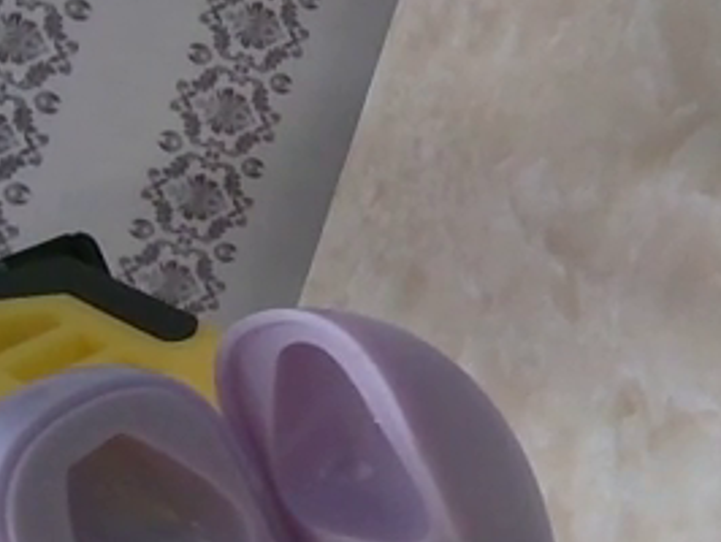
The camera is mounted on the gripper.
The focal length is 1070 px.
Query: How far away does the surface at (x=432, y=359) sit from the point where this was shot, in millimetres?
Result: 92
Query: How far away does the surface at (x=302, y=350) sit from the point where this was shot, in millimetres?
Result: 95
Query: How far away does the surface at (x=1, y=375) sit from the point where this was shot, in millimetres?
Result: 135
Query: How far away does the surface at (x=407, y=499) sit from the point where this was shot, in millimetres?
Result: 92
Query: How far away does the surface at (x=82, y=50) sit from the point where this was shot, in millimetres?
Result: 692
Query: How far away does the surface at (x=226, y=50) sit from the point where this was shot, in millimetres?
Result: 718
